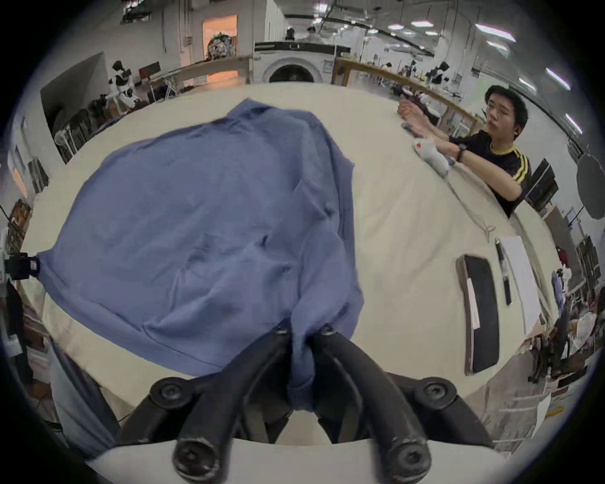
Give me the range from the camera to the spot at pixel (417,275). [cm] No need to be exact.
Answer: 18 cm
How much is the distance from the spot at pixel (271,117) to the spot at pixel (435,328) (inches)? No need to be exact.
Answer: 17 in
